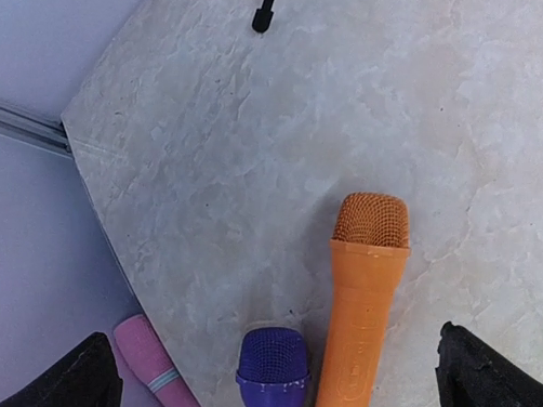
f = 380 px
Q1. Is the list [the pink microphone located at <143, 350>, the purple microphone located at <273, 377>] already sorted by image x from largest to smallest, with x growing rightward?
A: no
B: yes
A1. A: no

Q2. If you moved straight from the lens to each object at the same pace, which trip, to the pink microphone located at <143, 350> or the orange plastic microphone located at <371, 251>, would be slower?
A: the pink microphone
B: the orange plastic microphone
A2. A: the pink microphone

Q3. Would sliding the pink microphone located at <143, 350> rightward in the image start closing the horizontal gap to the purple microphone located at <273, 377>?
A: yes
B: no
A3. A: yes

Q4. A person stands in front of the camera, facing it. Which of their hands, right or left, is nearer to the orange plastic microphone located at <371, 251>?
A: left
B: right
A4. A: left

